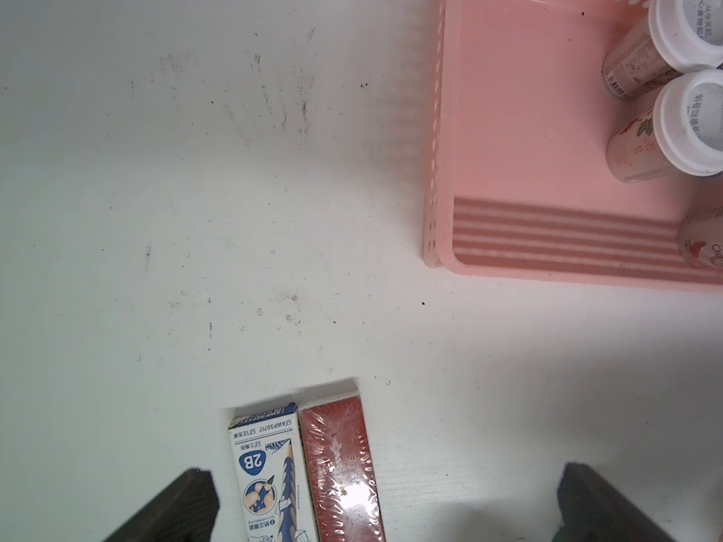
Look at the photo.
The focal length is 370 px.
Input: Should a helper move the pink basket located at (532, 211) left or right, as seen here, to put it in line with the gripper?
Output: left
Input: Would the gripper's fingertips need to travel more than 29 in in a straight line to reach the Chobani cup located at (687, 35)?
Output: no
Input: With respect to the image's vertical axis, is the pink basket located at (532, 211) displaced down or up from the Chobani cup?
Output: down
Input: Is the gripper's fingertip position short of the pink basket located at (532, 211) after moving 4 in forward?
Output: yes
